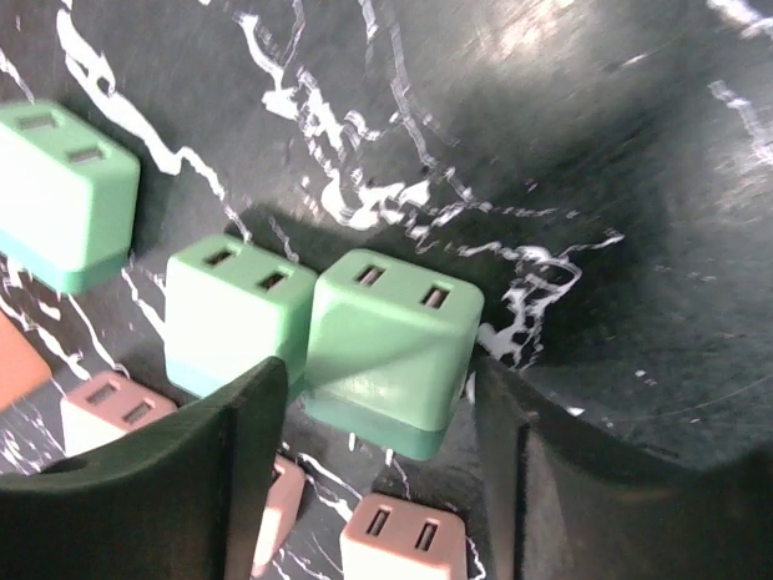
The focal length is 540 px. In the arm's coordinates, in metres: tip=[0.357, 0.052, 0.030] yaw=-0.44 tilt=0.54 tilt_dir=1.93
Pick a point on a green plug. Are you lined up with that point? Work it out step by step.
Green plug: at (394, 343)
Spot straight below the gripper: (377, 368)
Gap right in the image ~ 0.009 m
Gap up in the image ~ 0.016 m
Image right, in the arm's axes = (cos(yaw), sin(yaw)) = (cos(-0.44), sin(-0.44)) = (0.905, -0.426)
Image up, in the arm's axes = (-sin(yaw), cos(yaw)) = (0.426, 0.905)
Move = gap right * image right + gap up * image up = 0.009 * (0.905, -0.426) + 0.016 * (0.426, 0.905) = (0.015, 0.011) m
Goal = tip + move = (0.357, 0.052) + (0.015, 0.011) = (0.372, 0.063) m
Distance to move = sqrt(0.015**2 + 0.011**2) = 0.019 m
Lined up (within 0.02 m)? 0.019 < 0.02, so yes
